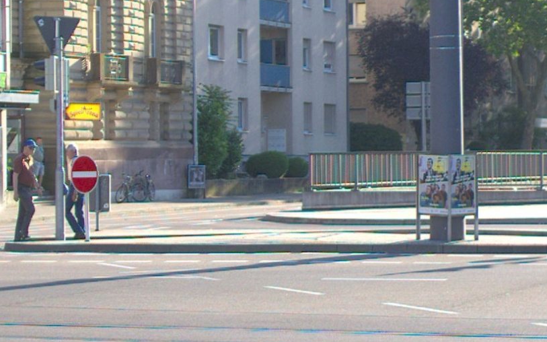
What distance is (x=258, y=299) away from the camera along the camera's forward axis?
23.6 m

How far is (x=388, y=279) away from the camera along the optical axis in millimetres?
26848

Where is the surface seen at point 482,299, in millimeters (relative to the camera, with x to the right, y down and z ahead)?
(2115, 1301, 23395)

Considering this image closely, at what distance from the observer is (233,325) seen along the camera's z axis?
20.8 m

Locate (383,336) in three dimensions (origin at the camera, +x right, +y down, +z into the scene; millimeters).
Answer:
(930, 1382, 19451)

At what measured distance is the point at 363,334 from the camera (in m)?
19.9

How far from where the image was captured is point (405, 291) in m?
24.4

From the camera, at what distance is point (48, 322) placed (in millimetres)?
21381

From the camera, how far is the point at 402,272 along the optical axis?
1107 inches

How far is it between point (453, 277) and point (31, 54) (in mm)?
47062

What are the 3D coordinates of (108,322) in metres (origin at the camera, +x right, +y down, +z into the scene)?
(-1.52, 1.38, 21.24)

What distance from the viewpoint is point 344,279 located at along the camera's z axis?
26949 mm

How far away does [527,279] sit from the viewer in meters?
26.8
